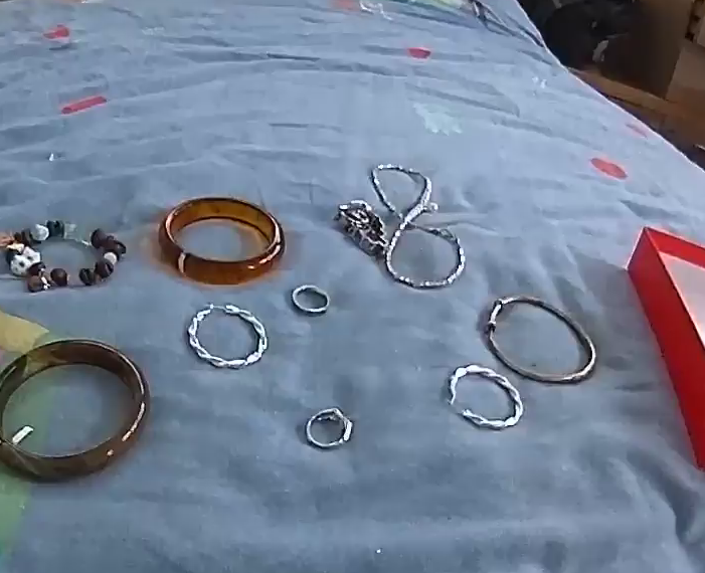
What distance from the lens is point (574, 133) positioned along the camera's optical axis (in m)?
0.744

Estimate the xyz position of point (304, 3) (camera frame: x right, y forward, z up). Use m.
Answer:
(-0.072, 1.136, 0.565)

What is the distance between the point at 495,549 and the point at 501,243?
240 millimetres

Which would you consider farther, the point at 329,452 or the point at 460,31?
the point at 460,31

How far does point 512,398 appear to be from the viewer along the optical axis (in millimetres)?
305

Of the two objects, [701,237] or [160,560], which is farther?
[701,237]

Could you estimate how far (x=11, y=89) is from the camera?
57.2cm

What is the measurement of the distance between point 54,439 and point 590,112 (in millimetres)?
880

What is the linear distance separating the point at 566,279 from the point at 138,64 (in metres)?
0.521

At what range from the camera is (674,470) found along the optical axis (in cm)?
28.6

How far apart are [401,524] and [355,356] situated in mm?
99

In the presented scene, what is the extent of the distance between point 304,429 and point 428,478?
2.34 inches

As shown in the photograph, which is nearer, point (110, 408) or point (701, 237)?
point (110, 408)

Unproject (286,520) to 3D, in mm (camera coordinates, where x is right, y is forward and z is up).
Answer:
(-25, 227, -91)

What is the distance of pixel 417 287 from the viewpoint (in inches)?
14.42

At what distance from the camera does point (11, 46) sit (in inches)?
28.56

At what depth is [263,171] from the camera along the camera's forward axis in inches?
17.60

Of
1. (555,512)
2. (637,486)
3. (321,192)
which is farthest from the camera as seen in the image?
(321,192)

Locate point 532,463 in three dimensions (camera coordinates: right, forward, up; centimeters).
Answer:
(8.6, 27.1, -7.8)

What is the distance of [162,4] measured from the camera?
3.315 feet

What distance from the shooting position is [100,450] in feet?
0.760

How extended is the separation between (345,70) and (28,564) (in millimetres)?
679

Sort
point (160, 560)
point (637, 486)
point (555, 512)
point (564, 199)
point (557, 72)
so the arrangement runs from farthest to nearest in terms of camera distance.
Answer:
point (557, 72)
point (564, 199)
point (637, 486)
point (555, 512)
point (160, 560)
